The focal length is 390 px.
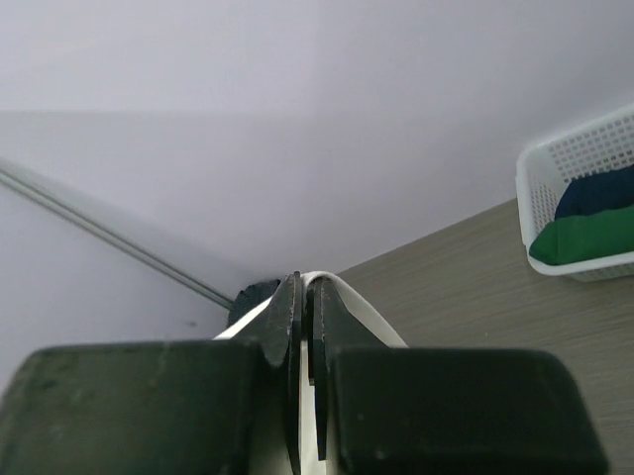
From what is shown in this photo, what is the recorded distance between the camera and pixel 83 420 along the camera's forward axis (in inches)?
1.19

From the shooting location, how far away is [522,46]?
0.54m

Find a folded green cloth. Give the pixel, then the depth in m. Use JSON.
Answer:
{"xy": [584, 242], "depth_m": 0.504}

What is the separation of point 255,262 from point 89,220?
1.365 ft

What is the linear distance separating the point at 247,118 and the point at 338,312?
2.073 ft

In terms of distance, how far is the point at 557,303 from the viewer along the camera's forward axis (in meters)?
0.59

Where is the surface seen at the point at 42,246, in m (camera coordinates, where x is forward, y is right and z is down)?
(0.863, -0.622, 0.022)

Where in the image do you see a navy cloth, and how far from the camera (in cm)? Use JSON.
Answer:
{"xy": [599, 194], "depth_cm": 56.6}

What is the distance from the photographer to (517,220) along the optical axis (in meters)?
0.71

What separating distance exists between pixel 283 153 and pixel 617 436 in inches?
28.53

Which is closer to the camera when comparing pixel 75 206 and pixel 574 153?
pixel 574 153

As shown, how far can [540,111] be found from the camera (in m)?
0.61

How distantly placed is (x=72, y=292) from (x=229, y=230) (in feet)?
1.25

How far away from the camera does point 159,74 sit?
2.059ft

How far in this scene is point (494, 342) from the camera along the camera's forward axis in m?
0.62

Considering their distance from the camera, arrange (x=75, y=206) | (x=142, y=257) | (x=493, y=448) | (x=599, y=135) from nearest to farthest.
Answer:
(x=493, y=448) < (x=599, y=135) < (x=75, y=206) < (x=142, y=257)

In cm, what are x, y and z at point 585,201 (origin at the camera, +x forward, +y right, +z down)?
(57.5, 40.0, -5.3)

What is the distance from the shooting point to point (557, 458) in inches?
1.13

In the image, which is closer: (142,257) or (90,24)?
(90,24)
